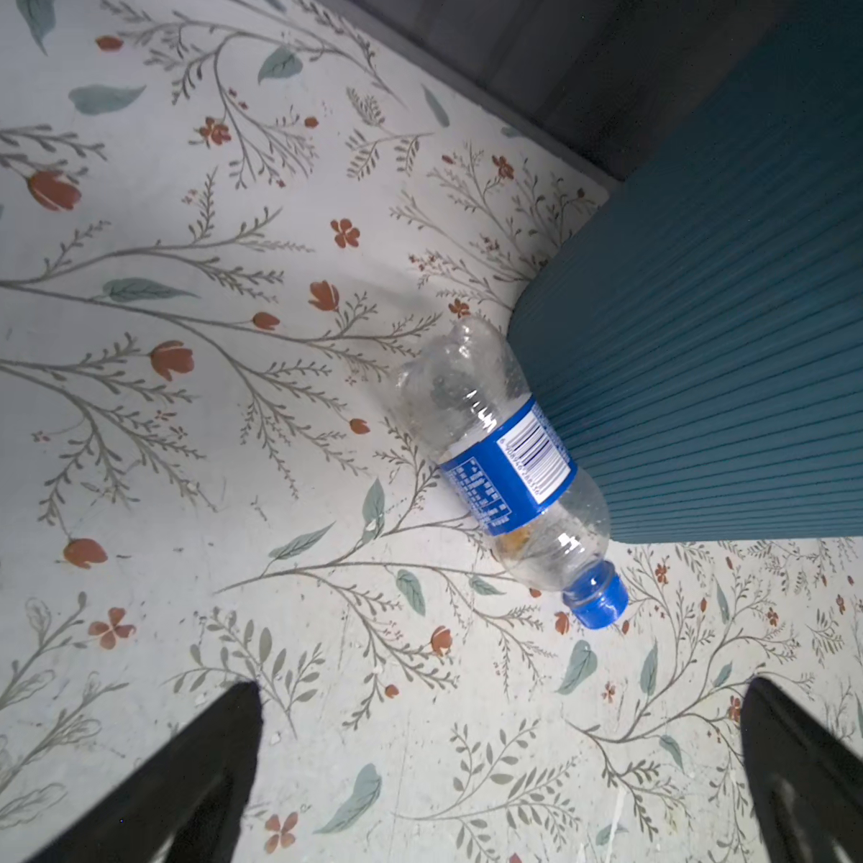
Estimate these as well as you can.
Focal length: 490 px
fingertips to the bottle at pixel x=477, y=423 along approach axis: 12.9 cm.
the bottle at pixel x=477, y=423 lateral displacement: Left 0.7 cm.
